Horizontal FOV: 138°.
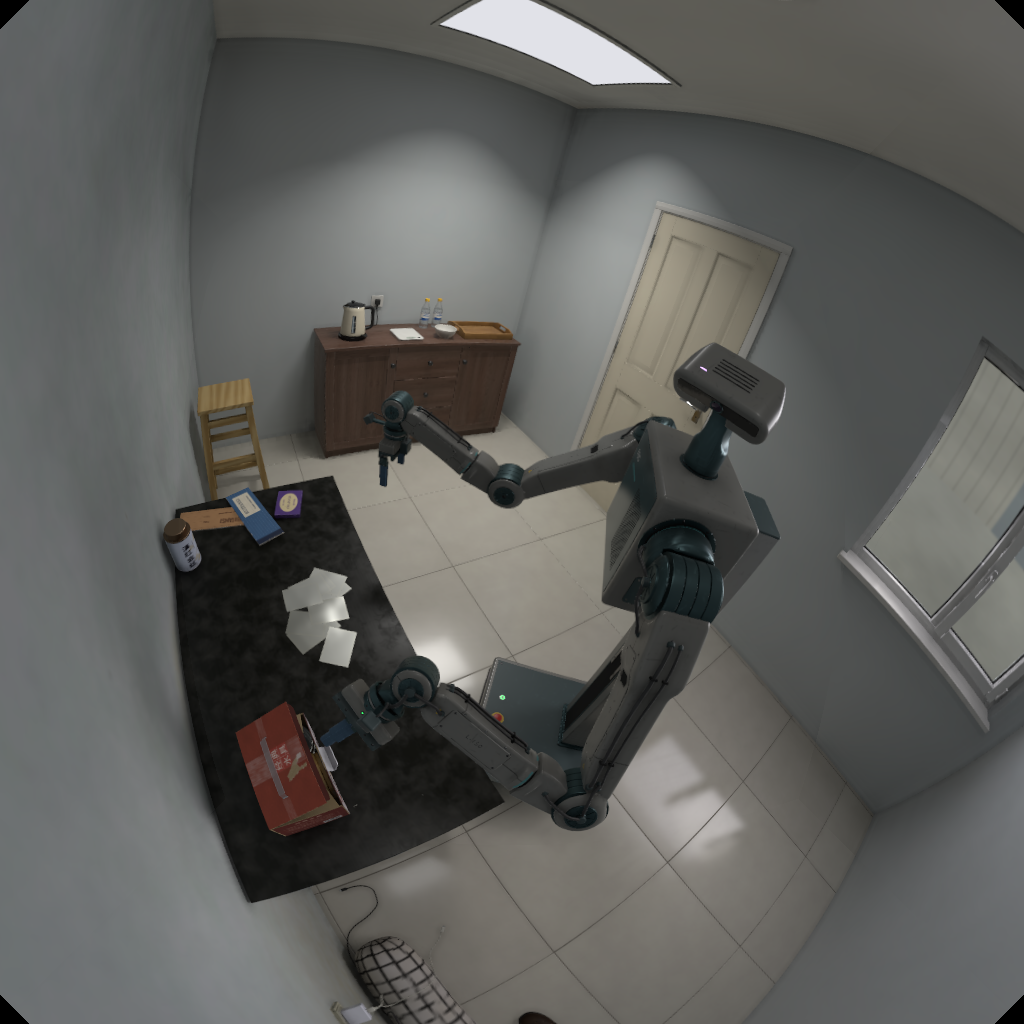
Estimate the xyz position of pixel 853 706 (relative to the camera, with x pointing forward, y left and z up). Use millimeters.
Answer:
(1578, -1825, -1039)

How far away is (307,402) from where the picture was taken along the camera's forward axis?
2717 millimetres

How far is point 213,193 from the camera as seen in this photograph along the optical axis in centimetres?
144.1

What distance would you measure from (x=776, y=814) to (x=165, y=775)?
238.0cm

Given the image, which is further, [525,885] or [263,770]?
[525,885]

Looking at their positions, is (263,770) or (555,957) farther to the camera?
(555,957)

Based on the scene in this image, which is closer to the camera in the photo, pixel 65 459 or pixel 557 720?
pixel 65 459

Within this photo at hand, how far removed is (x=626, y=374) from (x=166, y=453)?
2.468 metres

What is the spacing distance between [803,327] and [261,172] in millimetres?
2941

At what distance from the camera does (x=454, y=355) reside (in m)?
2.695

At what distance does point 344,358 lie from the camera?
227.3 centimetres

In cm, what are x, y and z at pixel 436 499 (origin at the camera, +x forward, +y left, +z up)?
(263.5, 47.4, 7.8)

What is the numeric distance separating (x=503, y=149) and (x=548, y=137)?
1.277 ft

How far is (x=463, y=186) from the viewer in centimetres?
222.3

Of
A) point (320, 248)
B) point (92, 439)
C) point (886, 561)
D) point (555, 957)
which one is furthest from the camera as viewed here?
point (886, 561)

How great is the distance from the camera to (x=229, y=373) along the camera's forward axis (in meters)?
2.227

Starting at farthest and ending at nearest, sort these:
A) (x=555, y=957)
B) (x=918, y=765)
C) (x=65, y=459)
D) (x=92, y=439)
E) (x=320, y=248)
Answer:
(x=320, y=248) → (x=918, y=765) → (x=555, y=957) → (x=92, y=439) → (x=65, y=459)

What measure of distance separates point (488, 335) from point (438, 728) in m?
2.698

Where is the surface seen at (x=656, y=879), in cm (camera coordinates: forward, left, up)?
(118.4, -58.2, -148.0)

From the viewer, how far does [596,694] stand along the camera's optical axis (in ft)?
3.961

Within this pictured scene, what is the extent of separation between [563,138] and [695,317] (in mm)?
1784

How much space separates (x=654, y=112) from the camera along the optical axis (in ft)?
5.495

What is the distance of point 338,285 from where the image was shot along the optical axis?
228.8 cm
